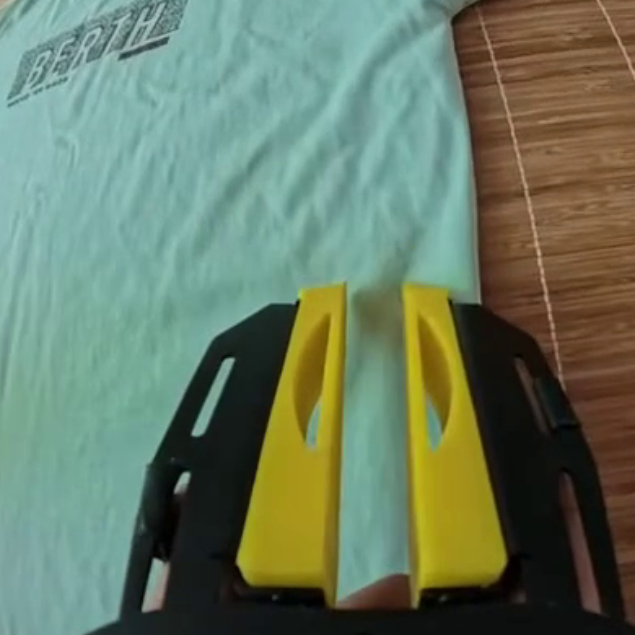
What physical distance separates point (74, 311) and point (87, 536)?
126 mm

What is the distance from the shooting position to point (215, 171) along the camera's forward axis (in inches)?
9.60

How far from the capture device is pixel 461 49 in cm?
21.3

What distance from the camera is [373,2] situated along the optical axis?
0.234 metres

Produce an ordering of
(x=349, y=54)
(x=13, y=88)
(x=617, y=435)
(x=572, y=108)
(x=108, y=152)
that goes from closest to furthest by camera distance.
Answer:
1. (x=617, y=435)
2. (x=572, y=108)
3. (x=349, y=54)
4. (x=108, y=152)
5. (x=13, y=88)

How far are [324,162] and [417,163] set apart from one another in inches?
1.85

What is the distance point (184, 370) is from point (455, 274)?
132 millimetres

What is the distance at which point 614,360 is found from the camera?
153 millimetres

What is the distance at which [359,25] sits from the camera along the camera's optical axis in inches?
9.19

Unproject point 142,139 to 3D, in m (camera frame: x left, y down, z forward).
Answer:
(0.115, -0.113, 0.275)

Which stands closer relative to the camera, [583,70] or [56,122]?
[583,70]

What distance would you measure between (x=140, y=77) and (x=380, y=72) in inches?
7.34

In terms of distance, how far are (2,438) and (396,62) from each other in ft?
1.038

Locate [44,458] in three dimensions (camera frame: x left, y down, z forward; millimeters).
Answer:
(156, 78, 230)

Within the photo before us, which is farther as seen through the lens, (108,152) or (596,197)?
(108,152)

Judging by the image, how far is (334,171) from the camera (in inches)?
8.46

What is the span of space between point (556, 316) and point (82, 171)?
303mm

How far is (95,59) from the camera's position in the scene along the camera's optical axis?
12.98 inches

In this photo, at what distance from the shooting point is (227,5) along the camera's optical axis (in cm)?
28.9

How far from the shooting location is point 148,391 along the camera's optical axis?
220mm

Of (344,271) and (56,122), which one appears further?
(56,122)

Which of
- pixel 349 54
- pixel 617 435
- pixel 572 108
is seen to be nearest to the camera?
pixel 617 435

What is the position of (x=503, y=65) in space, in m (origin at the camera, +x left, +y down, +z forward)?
(-0.093, -0.131, 0.202)
